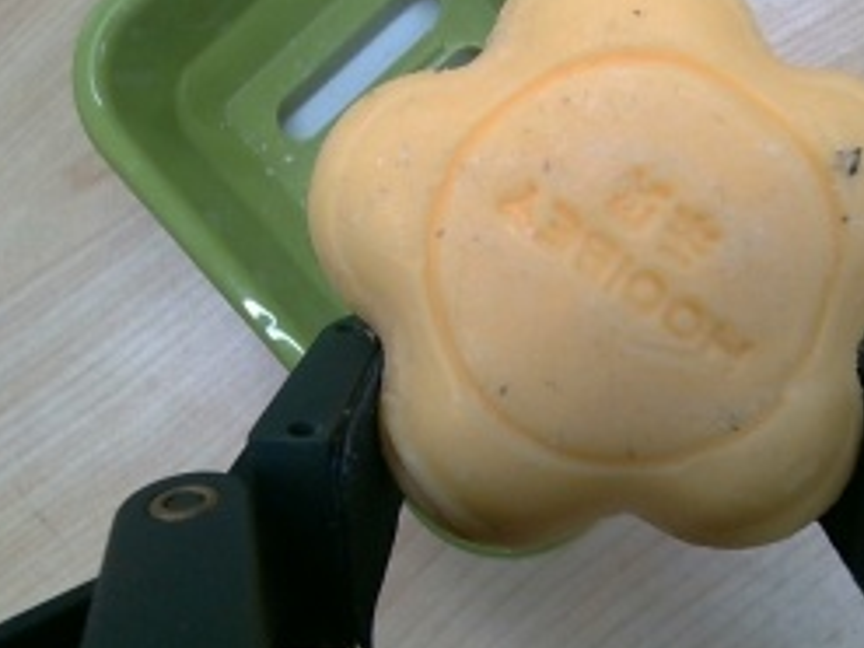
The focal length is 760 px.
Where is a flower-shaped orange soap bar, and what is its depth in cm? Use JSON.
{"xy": [624, 208], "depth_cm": 6.7}
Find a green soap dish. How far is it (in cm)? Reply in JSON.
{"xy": [250, 26], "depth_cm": 14.8}
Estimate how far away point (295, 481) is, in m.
0.072
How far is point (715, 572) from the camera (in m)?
0.173
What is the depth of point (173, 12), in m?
0.133
